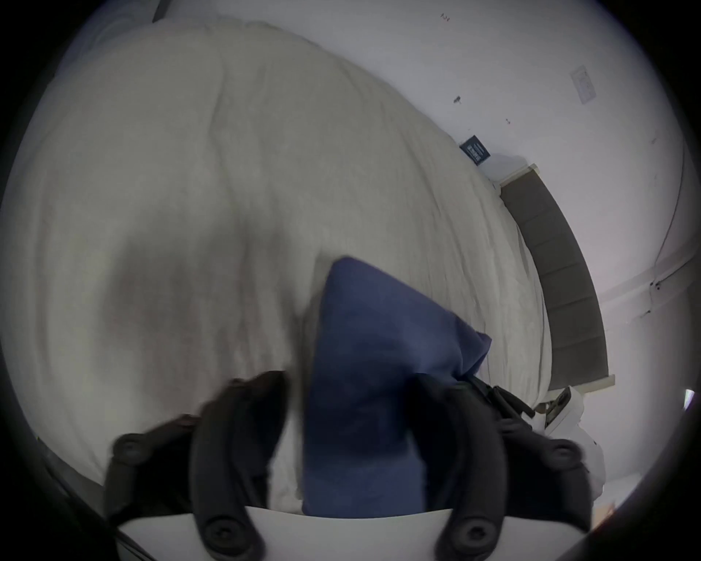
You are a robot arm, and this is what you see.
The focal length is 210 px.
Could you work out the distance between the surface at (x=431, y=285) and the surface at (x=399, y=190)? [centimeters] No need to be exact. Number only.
13

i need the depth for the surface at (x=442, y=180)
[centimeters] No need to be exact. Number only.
37

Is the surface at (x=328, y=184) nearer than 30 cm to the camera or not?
yes

